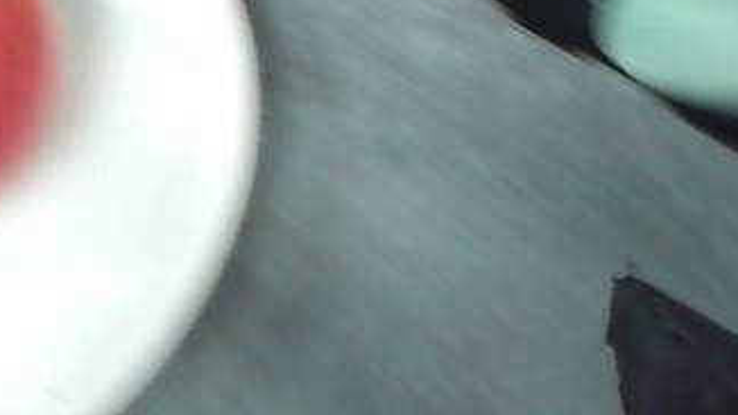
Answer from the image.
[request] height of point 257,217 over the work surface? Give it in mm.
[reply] 0 mm
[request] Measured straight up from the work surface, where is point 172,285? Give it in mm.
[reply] 20 mm
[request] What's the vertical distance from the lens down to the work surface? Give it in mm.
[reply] 260 mm
